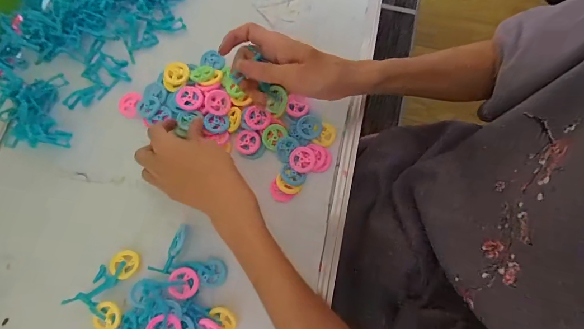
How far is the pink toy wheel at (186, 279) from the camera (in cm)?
32.2
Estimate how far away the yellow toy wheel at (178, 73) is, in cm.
38.2
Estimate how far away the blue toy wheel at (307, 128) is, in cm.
37.4
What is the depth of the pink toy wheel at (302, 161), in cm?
36.2
